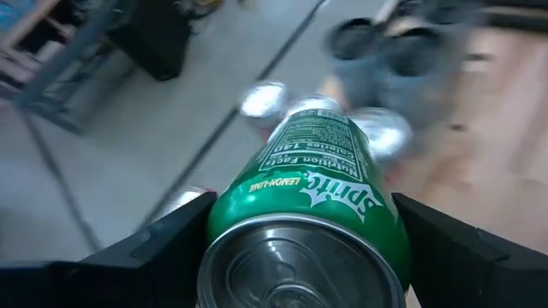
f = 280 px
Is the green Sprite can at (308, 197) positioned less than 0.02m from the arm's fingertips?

no

